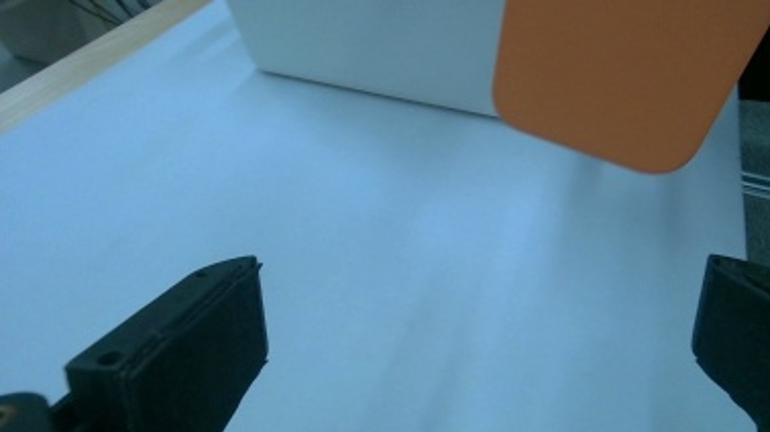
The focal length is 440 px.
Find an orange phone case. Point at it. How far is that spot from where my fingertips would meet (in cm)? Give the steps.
Where the fingertips would meet: pixel (469, 274), depth ≈ 11.4 cm
Orange phone case: pixel (620, 70), depth ≈ 14.1 cm
Forward = object depth − fingertip depth = 14.1 − 11.4 = 2.7 cm
Right of the fingertips ≈ 5.1 cm
Down from the fingertips ≈ -6.3 cm
Total distance = √(forward² + right² + down²) = √(2.7² + 5.1² + (-6.3)²) = 8.5 cm
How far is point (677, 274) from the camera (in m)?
0.238
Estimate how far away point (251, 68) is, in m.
0.373
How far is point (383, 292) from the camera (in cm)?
23.5
